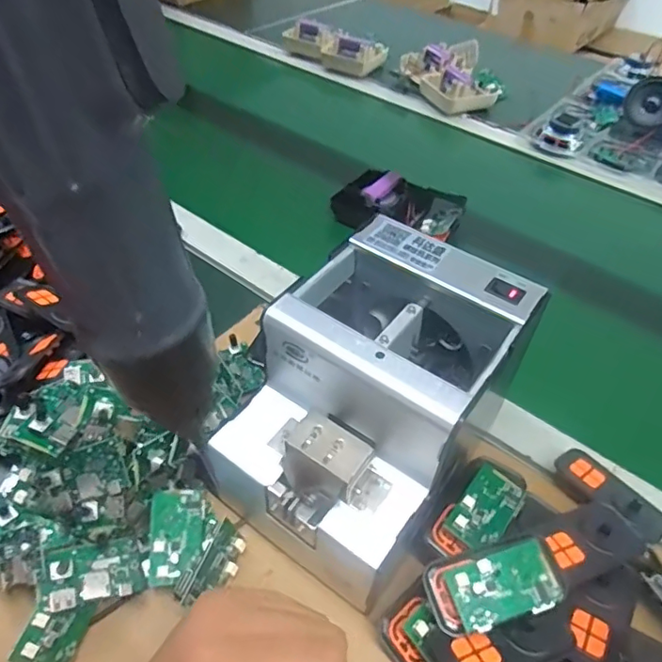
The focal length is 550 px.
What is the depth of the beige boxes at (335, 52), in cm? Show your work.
Opposite edges: (282, 32), (382, 66)
Physical size: about 18.2 cm
Apparent size = sqrt((382 - 282)^2 + (66 - 32)^2) = 106 px
Distance from the camera = focal length * physical size / apparent size = 550 * 18.2 / 106 = 94.4 cm
